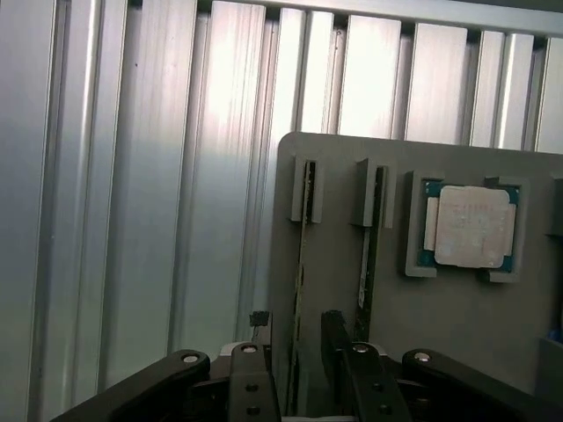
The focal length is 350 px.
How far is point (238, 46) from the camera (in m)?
0.199
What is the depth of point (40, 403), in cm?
20.2
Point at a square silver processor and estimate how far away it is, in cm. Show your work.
Position in the image: (476, 215)
Opposite edges: (469, 266), (479, 187)
Size in the image = √((479 - 469)² + (266 - 187)²) = 80 px
Physical size ≈ 4.3 cm
Distance from the camera = focal length × physical size / size in the image = 350 × 4.3 / 80 = 18.8 cm
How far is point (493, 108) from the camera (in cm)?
20.4
